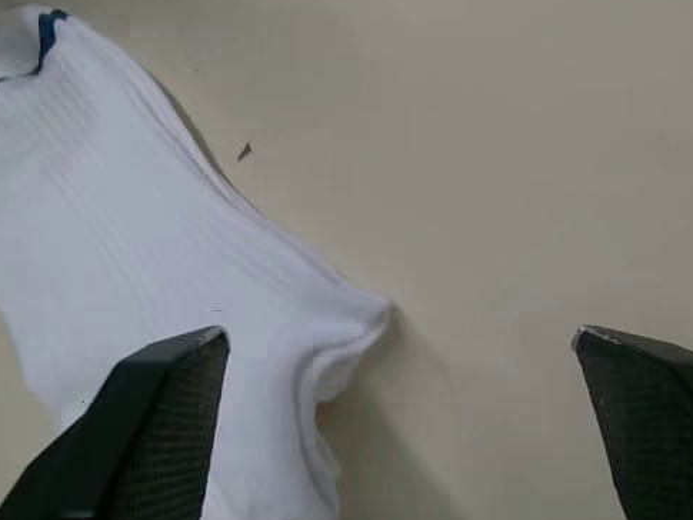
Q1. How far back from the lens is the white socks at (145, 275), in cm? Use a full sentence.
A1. The white socks at (145, 275) is at a depth of 17.8 centimetres.

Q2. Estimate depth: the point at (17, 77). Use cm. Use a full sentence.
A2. From the viewpoint of this photo, the point at (17, 77) is 23.1 centimetres away.

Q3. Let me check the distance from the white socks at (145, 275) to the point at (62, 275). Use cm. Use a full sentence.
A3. The point at (62, 275) lies at a distance from the white socks at (145, 275) of about 3.2 centimetres.

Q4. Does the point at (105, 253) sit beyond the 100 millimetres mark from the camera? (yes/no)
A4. yes

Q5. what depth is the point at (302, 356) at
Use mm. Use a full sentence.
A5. Seen from the camera, the point at (302, 356) lies at a depth of 155 millimetres.

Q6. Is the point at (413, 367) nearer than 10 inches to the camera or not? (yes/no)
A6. yes

